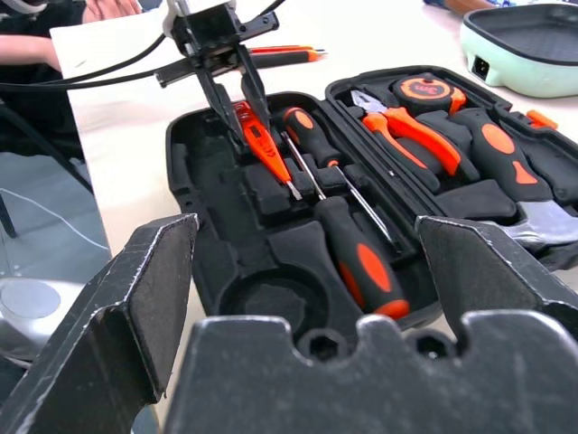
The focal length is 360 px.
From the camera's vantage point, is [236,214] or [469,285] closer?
[469,285]

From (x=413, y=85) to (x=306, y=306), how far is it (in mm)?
257

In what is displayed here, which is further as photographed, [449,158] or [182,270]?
[449,158]

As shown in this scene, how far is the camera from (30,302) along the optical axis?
0.33 metres

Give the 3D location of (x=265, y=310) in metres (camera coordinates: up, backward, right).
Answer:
(-0.052, -0.191, -0.010)

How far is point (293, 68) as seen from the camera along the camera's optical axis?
44.5 cm

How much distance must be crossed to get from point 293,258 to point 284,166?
8.5cm

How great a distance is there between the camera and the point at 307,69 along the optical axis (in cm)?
44.1

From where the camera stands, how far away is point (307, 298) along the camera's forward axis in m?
0.19

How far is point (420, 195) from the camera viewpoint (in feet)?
0.77

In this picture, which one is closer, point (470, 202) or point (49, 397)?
point (49, 397)

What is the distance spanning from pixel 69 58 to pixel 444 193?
20.55 inches

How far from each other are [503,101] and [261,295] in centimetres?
27.2

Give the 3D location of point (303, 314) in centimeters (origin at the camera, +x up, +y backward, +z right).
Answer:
(-5.3, -18.8, 1.0)

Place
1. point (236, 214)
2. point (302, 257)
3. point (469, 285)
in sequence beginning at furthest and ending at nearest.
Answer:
point (236, 214) → point (302, 257) → point (469, 285)

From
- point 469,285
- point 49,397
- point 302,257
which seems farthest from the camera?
point 302,257

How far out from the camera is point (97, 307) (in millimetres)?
57

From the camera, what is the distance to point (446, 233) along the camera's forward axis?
0.281ft

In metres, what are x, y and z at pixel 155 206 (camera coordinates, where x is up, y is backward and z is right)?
(0.005, -0.274, -0.100)

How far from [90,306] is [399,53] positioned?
0.50 meters

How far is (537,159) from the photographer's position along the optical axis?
0.26 metres

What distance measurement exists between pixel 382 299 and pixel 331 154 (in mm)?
129

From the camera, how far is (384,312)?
17.9cm
